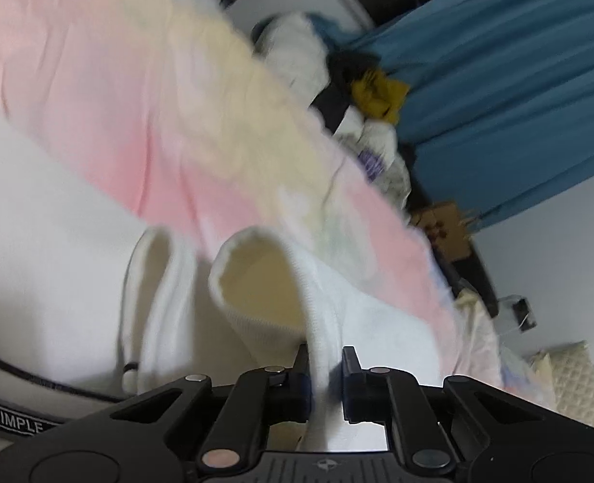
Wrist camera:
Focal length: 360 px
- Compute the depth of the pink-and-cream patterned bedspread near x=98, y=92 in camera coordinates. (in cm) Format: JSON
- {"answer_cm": 19.4}
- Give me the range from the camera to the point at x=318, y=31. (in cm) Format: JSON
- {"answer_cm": 121.1}
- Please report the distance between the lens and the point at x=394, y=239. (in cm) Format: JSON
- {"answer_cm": 62.6}
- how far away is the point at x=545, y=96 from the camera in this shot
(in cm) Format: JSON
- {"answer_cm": 145.7}
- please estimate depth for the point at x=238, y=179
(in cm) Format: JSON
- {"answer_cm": 32.6}
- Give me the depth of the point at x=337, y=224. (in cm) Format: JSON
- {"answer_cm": 48.2}
